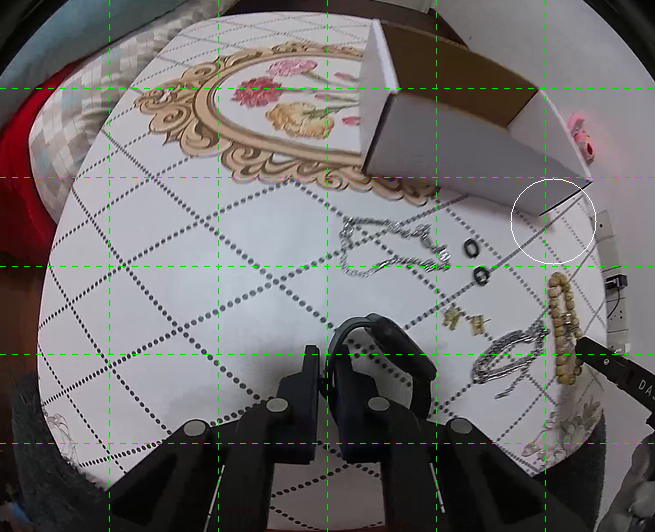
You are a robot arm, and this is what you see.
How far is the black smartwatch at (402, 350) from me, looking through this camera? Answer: 0.115 metres
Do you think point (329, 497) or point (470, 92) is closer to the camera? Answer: point (329, 497)
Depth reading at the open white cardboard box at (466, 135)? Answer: 0.125 metres
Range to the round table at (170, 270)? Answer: 0.143 metres
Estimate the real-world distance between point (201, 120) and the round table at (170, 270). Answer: 0.128 metres
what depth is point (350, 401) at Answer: 0.084 metres
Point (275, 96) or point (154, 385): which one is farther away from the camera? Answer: point (275, 96)
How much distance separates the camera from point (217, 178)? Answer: 0.163 metres
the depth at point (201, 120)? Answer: 0.178 metres
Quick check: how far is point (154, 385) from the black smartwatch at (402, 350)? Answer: 0.141 metres
